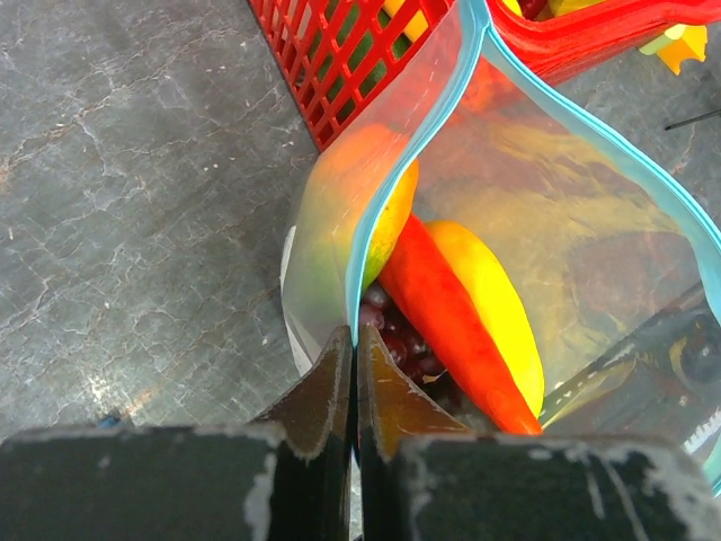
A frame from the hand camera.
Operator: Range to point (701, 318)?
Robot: 6.9 in
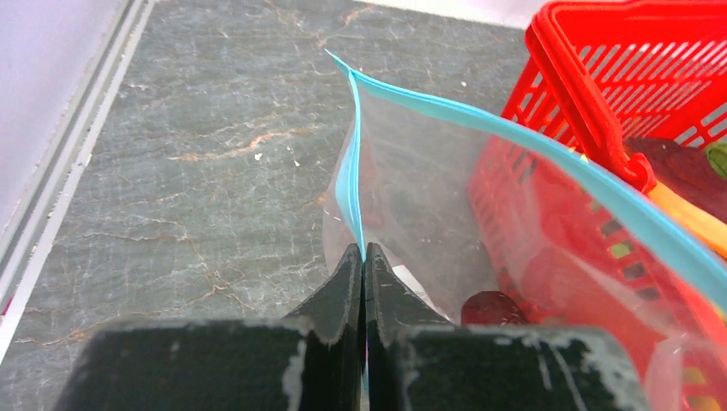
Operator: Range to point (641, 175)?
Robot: 8.3 in
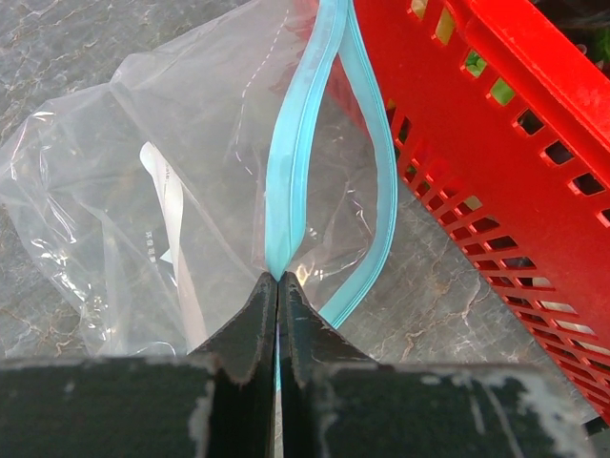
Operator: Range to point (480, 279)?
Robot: 13.5 in
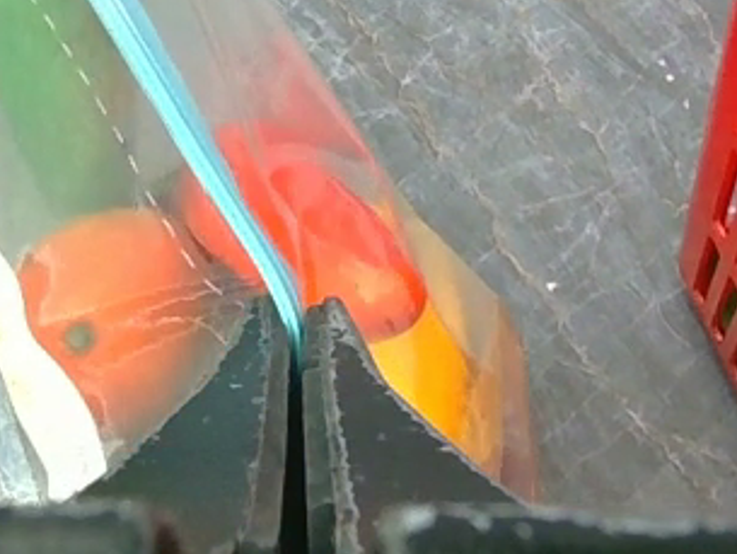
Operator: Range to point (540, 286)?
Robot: 15.2 in
